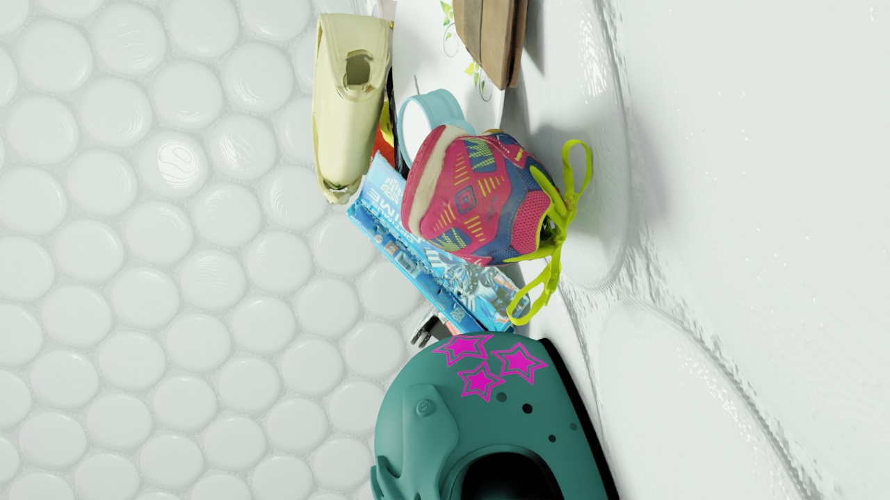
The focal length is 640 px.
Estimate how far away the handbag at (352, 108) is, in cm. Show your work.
Edges: (355, 14), (340, 204)
Physical size parallel to the image plane ≈ 22.3 cm
Size in pixels = √((355 − 340)² + (204 − 14)²) = 191 px
Distance = focal length × physical size ÷ size in pixels = 640 × 22.3 ÷ 191 = 74.7 cm
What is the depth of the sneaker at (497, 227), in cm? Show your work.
Edges: (575, 139), (515, 325)
Physical size parallel to the image plane ≈ 13.3 cm
Size in pixels = √((575 − 515)² + (325 − 139)²) = 195 px
Distance = focal length × physical size ÷ size in pixels = 640 × 13.3 ÷ 195 = 43.7 cm
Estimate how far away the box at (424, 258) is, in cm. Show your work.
Edges: (362, 183), (510, 328)
Physical size parallel to the image plane ≈ 24.4 cm
Size in pixels = √((510 − 362)² + (328 − 183)²) = 207 px
Distance = focal length × physical size ÷ size in pixels = 640 × 24.4 ÷ 207 = 75.4 cm
